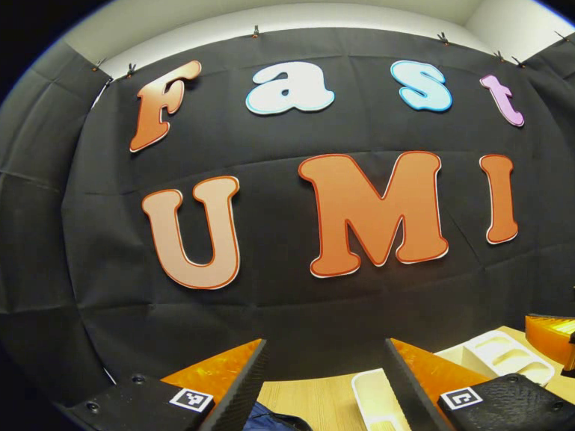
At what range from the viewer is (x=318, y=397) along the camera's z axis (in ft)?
1.553

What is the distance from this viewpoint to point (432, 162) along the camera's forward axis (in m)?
0.539

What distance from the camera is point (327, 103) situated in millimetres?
582

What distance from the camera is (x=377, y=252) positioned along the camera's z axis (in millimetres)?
537

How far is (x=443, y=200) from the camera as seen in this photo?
538 mm

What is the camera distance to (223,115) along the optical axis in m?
0.612

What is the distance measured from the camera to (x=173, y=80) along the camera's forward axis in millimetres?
651

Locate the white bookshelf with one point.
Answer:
(380, 412)

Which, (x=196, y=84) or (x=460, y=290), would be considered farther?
(x=196, y=84)

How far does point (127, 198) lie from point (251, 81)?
54.5 cm

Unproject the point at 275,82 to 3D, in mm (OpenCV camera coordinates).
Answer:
(-51, -447, 608)

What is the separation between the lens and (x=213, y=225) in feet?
1.920

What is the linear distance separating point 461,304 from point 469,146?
547 mm

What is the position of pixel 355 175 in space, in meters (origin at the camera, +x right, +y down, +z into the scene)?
(0.161, -0.110, 0.551)

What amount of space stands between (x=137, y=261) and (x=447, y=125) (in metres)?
1.036

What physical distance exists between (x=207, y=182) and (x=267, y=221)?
19.8 centimetres
